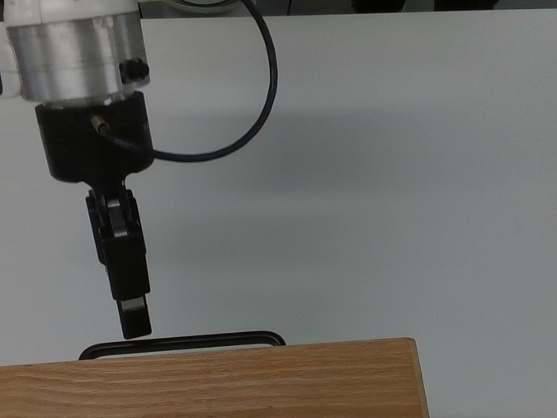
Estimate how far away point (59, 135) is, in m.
0.494
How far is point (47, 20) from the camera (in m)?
0.457
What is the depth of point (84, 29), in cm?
45.9
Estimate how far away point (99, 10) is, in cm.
46.0
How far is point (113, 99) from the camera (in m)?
0.494
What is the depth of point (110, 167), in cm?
50.0
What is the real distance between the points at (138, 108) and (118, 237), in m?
0.092
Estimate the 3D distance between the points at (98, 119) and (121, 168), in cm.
5.6
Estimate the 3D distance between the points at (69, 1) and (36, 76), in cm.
5.3
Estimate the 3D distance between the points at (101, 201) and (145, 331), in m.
0.113
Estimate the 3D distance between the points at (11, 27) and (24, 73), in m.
0.029
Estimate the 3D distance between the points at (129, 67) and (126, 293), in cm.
15.6
